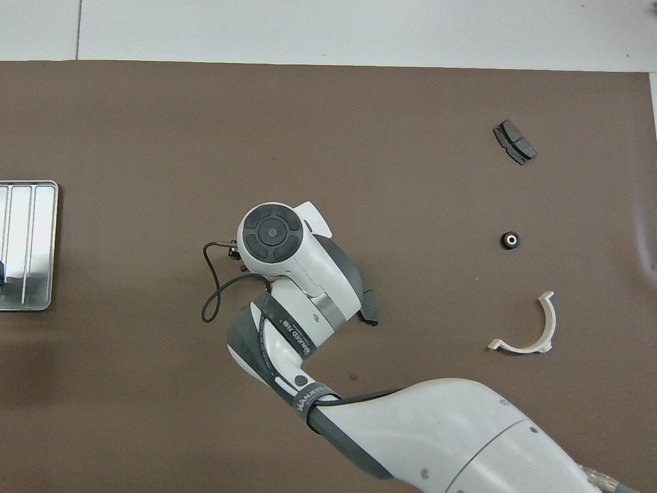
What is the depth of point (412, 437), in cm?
41.1
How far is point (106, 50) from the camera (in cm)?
93.3
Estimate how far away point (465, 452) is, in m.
0.381
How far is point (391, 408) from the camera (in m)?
0.437
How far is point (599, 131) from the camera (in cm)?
91.9
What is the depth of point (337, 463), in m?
0.828
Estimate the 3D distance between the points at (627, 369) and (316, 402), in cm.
71.1
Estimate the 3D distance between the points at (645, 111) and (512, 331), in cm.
52.1
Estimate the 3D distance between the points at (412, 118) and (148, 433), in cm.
76.8
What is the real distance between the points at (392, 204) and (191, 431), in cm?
55.5
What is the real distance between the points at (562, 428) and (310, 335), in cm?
60.1
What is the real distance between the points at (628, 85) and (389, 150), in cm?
49.7
